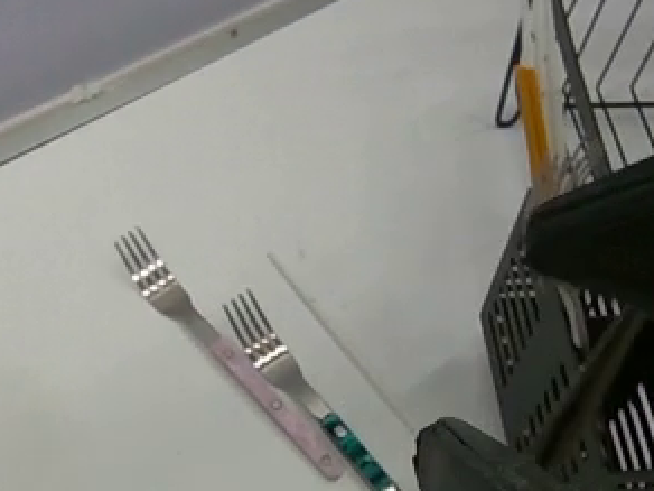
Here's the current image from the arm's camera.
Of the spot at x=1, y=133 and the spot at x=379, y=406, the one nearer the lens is the spot at x=379, y=406.
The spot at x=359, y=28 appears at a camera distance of 76.4 centimetres.
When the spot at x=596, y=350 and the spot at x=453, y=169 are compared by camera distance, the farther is the spot at x=453, y=169.
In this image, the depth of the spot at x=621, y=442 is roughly 42.1 centimetres.
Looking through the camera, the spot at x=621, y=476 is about 38.6 centimetres away.
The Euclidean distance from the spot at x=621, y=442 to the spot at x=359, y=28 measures 45.3 centimetres.
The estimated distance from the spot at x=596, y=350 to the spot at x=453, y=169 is 30.4 centimetres.
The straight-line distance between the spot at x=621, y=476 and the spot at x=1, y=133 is 50.7 centimetres.
